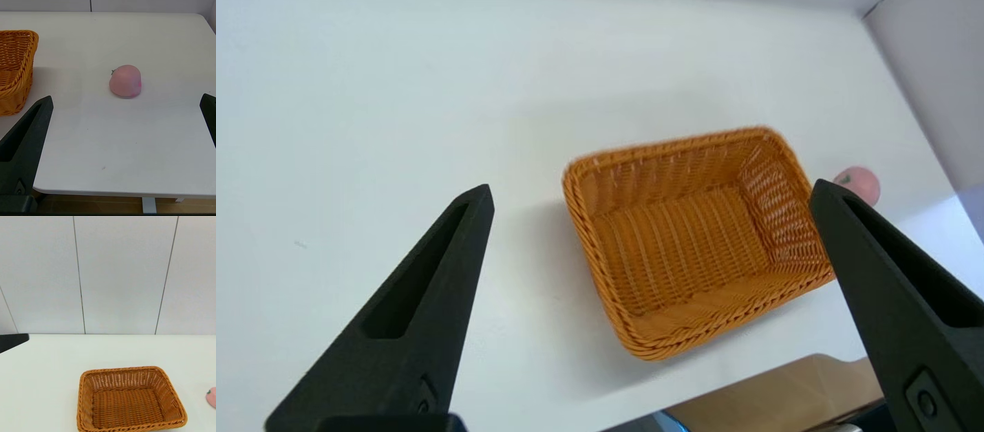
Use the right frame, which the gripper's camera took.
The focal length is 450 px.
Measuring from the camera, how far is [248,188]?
0.412 meters

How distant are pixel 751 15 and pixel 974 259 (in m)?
0.577

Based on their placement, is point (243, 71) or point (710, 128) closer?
point (243, 71)

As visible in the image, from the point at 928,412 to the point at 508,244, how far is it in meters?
0.423

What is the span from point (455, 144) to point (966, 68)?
86.8 cm

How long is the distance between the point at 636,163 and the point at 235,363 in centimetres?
37.6

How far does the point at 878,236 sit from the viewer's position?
0.318 ft

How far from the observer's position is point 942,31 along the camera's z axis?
2.539ft

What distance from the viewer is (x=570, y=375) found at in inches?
17.19

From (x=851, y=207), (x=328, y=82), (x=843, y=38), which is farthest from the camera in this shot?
(x=843, y=38)

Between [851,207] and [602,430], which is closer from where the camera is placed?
[851,207]

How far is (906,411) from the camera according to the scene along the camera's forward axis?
8.2cm

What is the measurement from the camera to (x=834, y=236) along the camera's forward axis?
0.111 meters

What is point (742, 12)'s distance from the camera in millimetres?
779

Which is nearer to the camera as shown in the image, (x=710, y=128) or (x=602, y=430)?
(x=602, y=430)

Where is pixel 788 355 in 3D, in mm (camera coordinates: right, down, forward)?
(228, 169, 524)

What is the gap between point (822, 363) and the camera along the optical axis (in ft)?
1.736

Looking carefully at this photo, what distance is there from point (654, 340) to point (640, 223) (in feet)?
0.558

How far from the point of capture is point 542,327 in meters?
0.447

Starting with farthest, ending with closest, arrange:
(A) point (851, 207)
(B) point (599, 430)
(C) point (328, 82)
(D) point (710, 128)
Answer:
1. (D) point (710, 128)
2. (C) point (328, 82)
3. (B) point (599, 430)
4. (A) point (851, 207)

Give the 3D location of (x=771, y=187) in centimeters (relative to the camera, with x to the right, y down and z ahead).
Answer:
(21.3, -3.5, 54.0)

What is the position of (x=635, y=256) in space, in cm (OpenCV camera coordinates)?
(3.9, 4.6, 49.6)

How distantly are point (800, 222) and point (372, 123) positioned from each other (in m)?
0.487
